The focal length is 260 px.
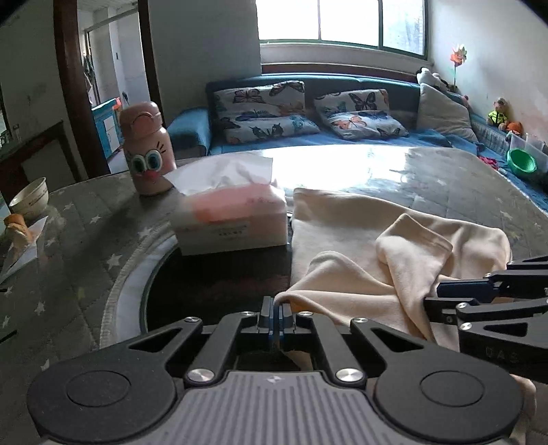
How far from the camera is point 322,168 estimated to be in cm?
42.2

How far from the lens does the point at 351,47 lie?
1942 millimetres

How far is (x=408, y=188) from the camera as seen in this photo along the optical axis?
0.368 metres

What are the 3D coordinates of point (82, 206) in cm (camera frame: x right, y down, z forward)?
(-37.7, -6.7, 38.7)

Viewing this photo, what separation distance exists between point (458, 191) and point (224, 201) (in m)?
0.396

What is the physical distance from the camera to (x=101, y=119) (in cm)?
218.7

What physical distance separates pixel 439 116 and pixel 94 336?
237.8 centimetres

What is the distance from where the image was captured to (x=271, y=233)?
0.874 ft

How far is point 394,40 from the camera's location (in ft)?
6.485

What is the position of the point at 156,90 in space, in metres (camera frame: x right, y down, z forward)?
(-0.885, -1.122, 1.504)

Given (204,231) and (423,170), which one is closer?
(204,231)

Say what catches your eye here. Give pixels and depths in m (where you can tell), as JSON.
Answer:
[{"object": "bowl", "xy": [29, 198]}, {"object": "cream garment", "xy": [360, 246], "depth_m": 0.274}, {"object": "quilted grey table cover", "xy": [462, 178], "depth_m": 0.401}, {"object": "pink bottle", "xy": [147, 147], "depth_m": 0.333}, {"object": "pink tissue box", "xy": [233, 219], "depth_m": 0.248}, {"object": "dark round inset", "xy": [206, 284], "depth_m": 0.248}]

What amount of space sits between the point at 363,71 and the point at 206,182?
2291 millimetres

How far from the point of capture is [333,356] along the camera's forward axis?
2.69 inches

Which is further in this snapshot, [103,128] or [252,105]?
[103,128]

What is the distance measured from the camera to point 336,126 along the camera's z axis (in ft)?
4.862

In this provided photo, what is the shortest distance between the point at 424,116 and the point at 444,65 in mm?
1131

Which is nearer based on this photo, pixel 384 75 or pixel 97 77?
pixel 384 75
